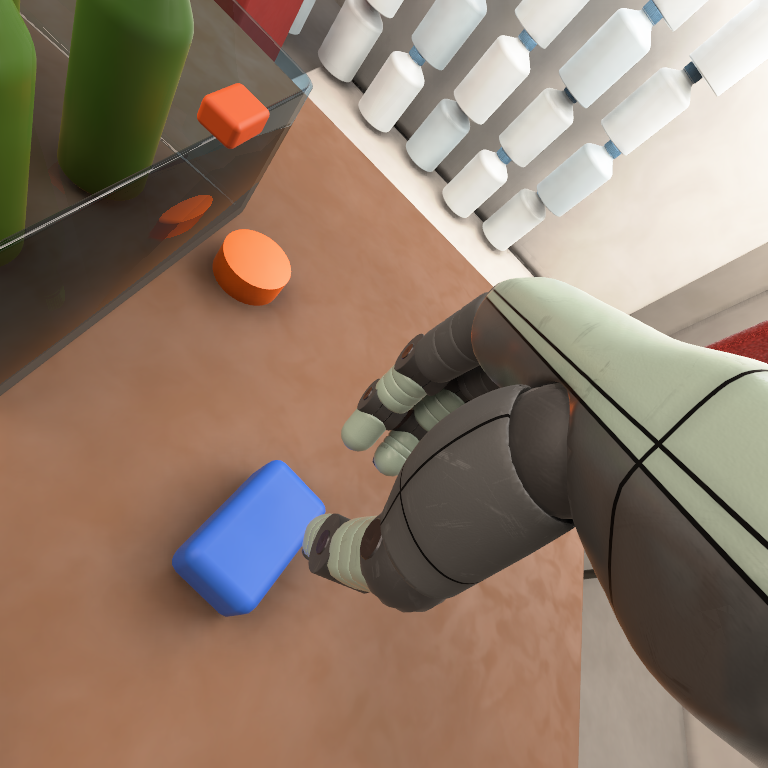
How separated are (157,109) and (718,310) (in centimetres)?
397.7

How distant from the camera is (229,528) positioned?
0.243 metres

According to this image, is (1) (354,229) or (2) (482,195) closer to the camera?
(1) (354,229)

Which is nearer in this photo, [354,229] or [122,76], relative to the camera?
[122,76]

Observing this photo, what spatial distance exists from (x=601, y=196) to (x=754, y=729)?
285.8 cm

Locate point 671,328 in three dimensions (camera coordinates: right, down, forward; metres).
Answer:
(2.230, -0.430, 3.483)

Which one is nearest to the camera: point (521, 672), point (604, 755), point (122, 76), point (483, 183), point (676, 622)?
point (676, 622)

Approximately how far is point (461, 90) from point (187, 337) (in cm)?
220.6

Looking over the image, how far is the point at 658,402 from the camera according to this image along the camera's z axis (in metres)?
0.072

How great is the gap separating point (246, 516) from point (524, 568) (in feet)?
0.967

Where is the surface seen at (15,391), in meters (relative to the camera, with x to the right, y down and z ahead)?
(-0.199, 0.004, 0.242)

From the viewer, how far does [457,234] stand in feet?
7.807

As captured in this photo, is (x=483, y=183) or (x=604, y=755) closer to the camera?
(x=604, y=755)

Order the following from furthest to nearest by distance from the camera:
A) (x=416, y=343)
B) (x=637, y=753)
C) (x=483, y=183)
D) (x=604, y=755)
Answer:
(x=483, y=183)
(x=637, y=753)
(x=604, y=755)
(x=416, y=343)

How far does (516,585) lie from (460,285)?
0.353 meters

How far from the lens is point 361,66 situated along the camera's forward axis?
7.897 ft

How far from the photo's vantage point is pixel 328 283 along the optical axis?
16.82 inches

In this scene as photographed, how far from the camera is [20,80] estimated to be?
17.8 centimetres

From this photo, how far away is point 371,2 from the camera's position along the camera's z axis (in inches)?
74.77

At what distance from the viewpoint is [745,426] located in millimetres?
62

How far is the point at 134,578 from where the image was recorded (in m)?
0.240

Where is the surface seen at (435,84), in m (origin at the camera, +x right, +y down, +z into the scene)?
(0.270, -1.568, 2.351)

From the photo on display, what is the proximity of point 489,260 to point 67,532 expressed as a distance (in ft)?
8.175
